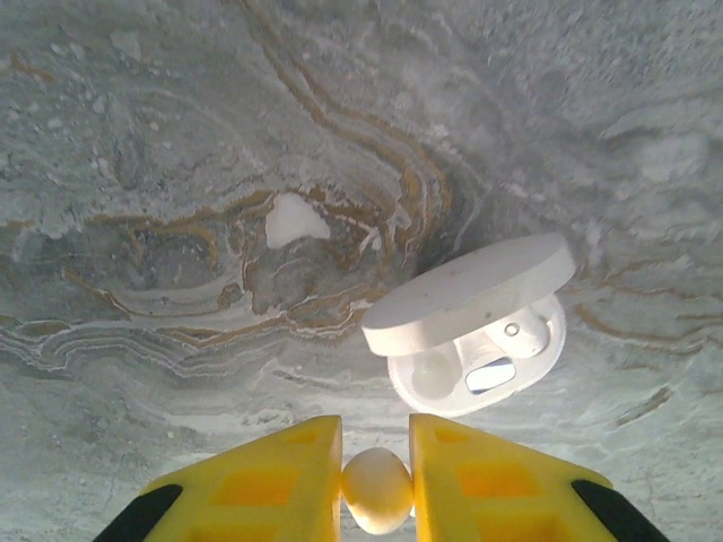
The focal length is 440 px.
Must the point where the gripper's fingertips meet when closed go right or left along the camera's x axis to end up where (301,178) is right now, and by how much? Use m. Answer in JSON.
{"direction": "left", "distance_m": 0.023}

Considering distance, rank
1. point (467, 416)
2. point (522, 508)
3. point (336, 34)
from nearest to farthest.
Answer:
point (522, 508) → point (336, 34) → point (467, 416)

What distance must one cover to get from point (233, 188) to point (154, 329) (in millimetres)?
57

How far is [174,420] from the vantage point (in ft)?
0.52

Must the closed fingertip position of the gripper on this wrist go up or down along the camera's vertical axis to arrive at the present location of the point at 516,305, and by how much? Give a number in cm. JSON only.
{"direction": "up", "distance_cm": 2.7}

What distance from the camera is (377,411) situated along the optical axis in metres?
0.16

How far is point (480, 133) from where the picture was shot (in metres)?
0.15

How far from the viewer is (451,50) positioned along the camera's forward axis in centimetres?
14.4

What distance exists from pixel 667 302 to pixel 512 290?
0.10 m

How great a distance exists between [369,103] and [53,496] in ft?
0.59

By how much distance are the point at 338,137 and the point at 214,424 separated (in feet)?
0.36

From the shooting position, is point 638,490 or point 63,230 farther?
point 638,490

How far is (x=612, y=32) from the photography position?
0.479ft

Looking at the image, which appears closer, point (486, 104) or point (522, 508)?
point (522, 508)

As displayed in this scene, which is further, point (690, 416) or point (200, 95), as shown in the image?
point (690, 416)

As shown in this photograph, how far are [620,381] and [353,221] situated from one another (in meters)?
0.12

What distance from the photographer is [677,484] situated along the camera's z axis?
0.17m

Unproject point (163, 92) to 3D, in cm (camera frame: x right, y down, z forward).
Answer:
(-6.6, -5.8, 14.2)

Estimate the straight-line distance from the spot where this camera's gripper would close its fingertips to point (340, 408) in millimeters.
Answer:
71

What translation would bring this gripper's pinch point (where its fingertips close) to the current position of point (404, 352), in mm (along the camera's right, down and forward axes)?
(8, -15, 16)

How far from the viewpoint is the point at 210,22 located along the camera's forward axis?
0.14 meters

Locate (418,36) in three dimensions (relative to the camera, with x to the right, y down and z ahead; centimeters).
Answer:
(1.7, -7.6, 14.3)

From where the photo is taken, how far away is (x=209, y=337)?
155 mm

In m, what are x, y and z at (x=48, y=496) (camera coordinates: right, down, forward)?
(-0.117, 0.083, 0.161)

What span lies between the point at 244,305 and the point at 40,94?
0.307ft

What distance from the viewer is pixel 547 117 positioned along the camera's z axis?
0.15 meters

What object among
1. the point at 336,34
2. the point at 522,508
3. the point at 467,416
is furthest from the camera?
the point at 467,416
